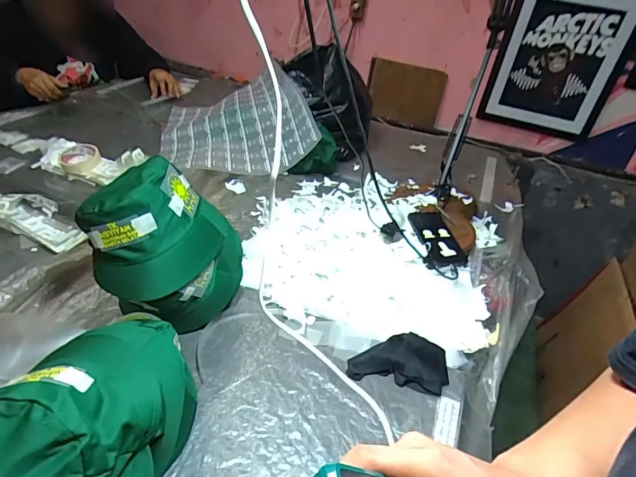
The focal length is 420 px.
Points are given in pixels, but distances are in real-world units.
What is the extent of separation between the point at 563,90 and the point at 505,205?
29.92 inches

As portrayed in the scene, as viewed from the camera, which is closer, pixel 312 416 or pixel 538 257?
pixel 312 416

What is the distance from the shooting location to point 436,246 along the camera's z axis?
0.851 m

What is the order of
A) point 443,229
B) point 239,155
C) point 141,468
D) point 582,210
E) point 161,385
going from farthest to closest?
point 582,210 > point 239,155 > point 443,229 > point 161,385 > point 141,468

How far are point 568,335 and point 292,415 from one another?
1.608m

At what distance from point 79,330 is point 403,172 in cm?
90.4

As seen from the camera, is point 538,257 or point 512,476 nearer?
point 512,476

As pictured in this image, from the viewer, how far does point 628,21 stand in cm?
138.3

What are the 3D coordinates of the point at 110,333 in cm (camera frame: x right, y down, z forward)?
(-24.8, 11.4, 49.7)

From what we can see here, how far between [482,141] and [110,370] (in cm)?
161.8

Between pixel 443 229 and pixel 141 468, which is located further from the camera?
pixel 443 229

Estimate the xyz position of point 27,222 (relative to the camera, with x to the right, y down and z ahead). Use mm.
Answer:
(-602, -32, 862)

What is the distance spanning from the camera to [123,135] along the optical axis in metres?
1.308

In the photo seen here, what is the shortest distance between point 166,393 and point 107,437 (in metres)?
0.098

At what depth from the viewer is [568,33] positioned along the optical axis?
147.5cm

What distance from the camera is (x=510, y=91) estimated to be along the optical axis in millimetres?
1644

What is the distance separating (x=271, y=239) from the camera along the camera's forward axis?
0.884 m

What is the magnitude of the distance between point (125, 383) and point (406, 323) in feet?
1.618

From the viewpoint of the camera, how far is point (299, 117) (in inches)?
46.07

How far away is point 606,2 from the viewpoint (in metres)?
1.383

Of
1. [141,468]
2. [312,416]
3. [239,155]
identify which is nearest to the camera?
[141,468]

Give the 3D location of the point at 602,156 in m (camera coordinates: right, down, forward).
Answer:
(1.095, -0.315, 1.600)

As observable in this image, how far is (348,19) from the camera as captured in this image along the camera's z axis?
1.707m
